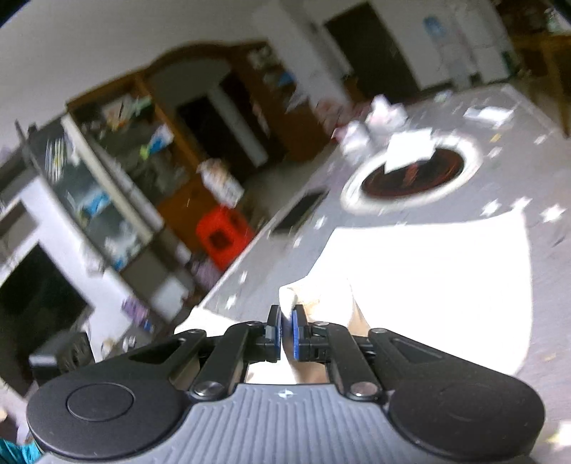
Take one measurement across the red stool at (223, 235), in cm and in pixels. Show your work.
True size ≈ 43.0 cm
Endpoints: (205, 249), (245, 220)
Size in pixels = sqrt((245 - 205)^2 + (249 - 220)^2) = 49 px
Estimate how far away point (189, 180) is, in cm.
232.2
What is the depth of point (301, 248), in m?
0.47
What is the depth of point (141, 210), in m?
1.82
